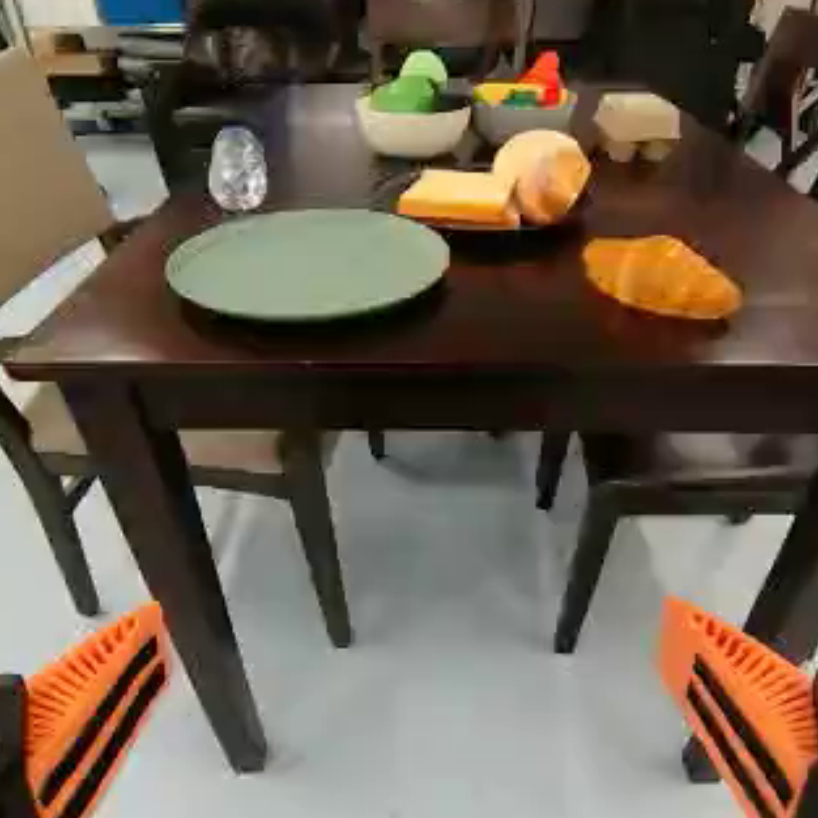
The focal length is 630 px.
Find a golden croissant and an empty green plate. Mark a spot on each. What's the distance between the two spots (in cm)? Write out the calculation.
Golden croissant: pixel (659, 280), depth: about 49.6 cm
Empty green plate: pixel (307, 265), depth: about 57.7 cm
Gap across the image: about 29.7 cm
Depth gap = 57.7 - 49.6 = 8.1 cm
Straight-line distance = sqrt(gap across the image^2 + depth gap^2) = sqrt(29.7^2 + 8.1^2) = 30.8 cm
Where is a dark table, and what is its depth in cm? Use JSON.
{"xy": [547, 361], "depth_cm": 45.4}
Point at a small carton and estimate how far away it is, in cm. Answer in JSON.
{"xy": [638, 124], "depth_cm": 83.2}
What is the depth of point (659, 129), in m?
0.83
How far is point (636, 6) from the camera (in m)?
2.97
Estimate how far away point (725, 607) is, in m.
1.10
